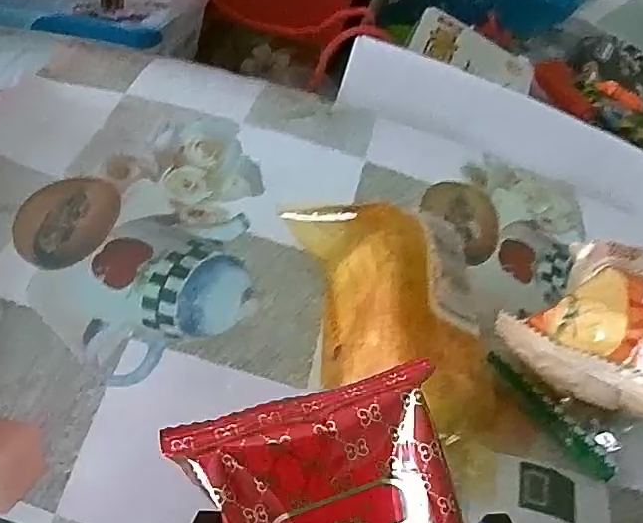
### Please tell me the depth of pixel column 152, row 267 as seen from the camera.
22 cm.

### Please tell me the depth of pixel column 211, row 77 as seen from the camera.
31 cm.

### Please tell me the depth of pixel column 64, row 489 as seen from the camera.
16 cm.

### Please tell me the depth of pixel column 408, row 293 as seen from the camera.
18 cm.

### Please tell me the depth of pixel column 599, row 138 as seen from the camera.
35 cm.

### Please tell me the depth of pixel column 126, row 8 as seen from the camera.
37 cm.

